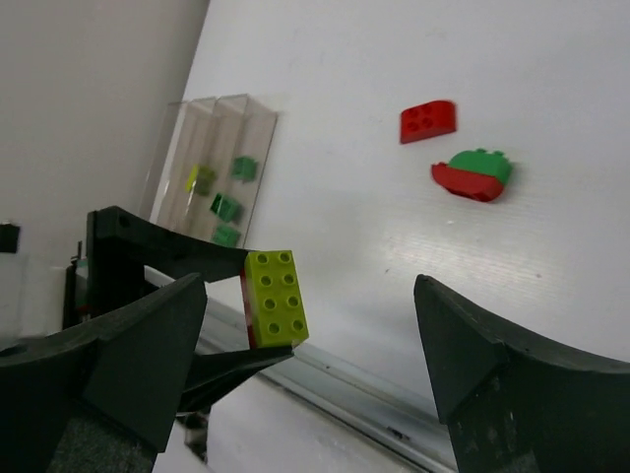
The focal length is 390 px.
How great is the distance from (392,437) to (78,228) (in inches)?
26.38

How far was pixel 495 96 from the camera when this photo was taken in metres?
0.38

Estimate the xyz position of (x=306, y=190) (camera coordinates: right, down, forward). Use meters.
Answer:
(-0.023, -0.057, 0.514)

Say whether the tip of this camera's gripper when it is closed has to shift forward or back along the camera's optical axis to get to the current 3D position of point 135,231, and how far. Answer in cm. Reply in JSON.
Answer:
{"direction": "forward", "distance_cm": 8.1}

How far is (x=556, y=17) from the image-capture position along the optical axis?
0.36m

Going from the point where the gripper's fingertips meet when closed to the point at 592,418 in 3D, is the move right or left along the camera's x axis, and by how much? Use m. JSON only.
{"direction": "right", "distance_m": 0.043}

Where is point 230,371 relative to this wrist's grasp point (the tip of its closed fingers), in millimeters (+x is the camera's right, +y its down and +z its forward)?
(-50, 64, 82)

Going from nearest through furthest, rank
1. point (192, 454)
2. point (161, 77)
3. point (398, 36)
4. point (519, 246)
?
point (519, 246) → point (398, 36) → point (192, 454) → point (161, 77)

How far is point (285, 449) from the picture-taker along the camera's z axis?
1.474 feet

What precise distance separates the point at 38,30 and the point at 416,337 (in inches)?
30.50

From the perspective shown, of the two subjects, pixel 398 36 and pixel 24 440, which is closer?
pixel 24 440

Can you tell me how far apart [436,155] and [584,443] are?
0.38 m

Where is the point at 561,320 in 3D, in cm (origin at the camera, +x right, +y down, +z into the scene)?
(19.2, 7.0, 30.9)

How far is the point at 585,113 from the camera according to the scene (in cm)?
32.6

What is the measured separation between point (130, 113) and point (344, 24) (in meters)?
0.48

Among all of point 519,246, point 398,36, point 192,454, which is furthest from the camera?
point 192,454

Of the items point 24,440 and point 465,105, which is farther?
point 465,105

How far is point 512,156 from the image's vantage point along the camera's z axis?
0.36m

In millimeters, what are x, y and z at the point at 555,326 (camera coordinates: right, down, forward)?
(188, 75, 311)

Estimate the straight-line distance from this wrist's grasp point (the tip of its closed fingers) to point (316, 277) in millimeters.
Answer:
328

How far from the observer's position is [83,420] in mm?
75

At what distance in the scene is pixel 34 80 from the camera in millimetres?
652

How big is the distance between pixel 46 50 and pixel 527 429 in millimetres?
858

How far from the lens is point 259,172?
0.57 meters

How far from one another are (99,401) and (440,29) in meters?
0.48

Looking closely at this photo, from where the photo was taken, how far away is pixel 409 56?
0.45m

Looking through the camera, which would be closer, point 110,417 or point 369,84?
point 110,417
